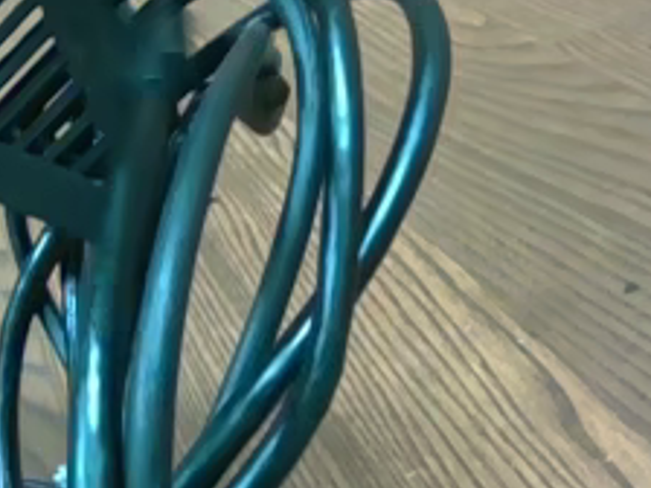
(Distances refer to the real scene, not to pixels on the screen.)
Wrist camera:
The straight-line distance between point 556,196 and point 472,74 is 11.0 cm.
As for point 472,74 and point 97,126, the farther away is point 472,74.
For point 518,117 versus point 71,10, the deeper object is point 518,117.
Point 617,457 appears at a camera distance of 30.6 cm.
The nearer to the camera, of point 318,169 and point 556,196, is point 318,169.
